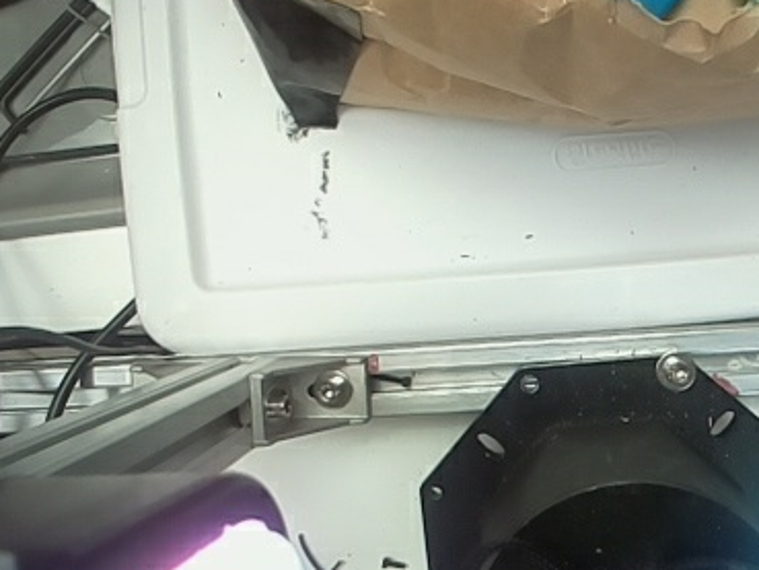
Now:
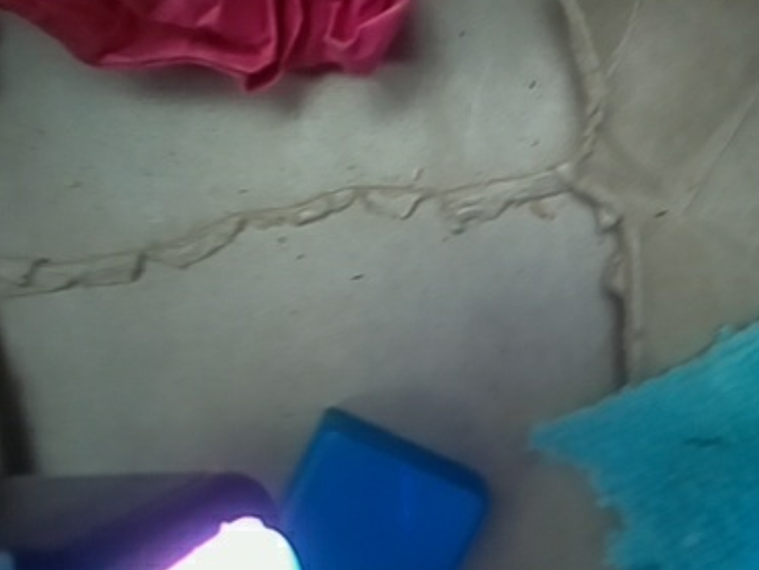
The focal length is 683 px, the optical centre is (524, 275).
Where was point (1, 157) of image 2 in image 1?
out of view
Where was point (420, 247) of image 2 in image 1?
out of view
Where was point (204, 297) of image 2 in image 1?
out of view
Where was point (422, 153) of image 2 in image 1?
out of view
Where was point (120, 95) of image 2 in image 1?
out of view
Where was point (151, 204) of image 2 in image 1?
out of view
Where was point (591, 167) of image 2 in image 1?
out of view
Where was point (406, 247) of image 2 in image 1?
out of view
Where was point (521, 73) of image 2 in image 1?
out of view
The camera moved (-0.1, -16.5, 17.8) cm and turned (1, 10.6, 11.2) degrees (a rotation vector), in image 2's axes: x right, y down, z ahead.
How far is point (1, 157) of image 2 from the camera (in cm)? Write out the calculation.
Match in image 1: out of view, so can't triangulate
Depth by eye ≈ 10.8 cm
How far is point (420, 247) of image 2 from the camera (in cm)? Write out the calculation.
Match in image 1: out of view, so can't triangulate
Depth by eye ≈ 12.1 cm
